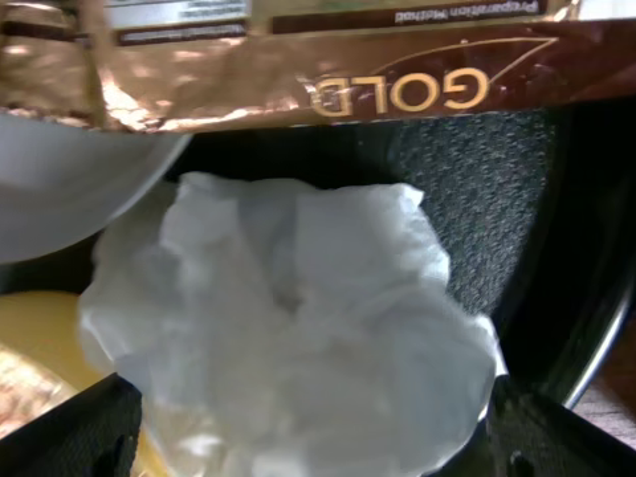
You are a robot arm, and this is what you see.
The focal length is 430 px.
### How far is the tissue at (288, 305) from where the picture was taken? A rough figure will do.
Approx. 10 cm.

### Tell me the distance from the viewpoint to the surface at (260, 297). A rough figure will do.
Approx. 10 cm.

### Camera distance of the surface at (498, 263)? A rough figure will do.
Approx. 12 cm.

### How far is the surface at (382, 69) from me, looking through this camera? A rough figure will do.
Approx. 8 cm.

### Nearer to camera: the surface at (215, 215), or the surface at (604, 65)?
The surface at (604, 65).

